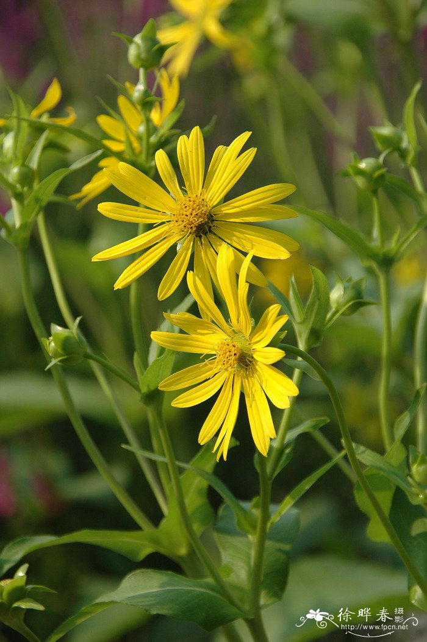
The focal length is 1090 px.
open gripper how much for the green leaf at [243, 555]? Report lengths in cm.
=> 4.2
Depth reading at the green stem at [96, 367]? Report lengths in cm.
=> 44.4
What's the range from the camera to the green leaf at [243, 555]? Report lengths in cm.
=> 43.2
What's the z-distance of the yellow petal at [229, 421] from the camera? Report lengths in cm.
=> 36.3
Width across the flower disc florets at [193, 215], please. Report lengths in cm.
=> 1.5
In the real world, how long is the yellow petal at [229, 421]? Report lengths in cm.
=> 2.9
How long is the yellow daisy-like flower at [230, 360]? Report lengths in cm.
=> 7.2
